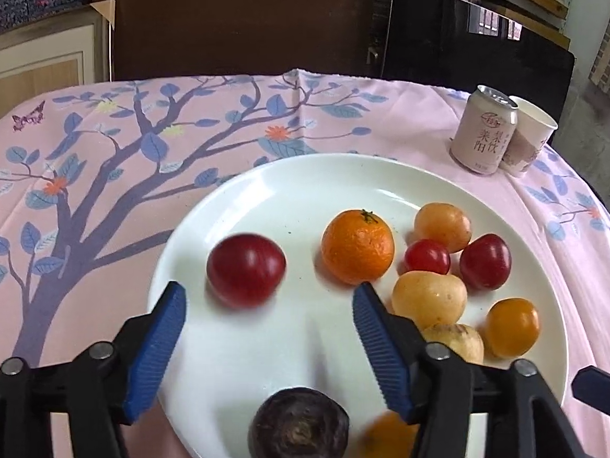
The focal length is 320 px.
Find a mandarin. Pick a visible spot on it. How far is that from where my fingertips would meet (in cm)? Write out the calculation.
Where the fingertips would meet: pixel (267, 291), depth ≈ 13.1 cm
Mandarin: pixel (358, 246), depth ≈ 17.3 cm
Forward = object depth - fingertip depth = 17.3 - 13.1 = 4.2 cm
Right of the fingertips ≈ 5.0 cm
Down from the fingertips ≈ -1.3 cm
Straight-line distance = √(forward² + right² + down²) = √(4.2² + 5.0² + (-1.3)²) = 6.7 cm
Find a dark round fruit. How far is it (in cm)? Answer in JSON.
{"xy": [298, 438], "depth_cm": 10.4}
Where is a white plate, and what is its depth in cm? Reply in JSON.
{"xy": [231, 360], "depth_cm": 15.2}
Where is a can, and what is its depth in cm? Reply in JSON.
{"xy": [489, 119], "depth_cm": 27.2}
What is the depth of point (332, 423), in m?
0.109
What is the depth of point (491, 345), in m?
0.145
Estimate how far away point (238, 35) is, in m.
0.890
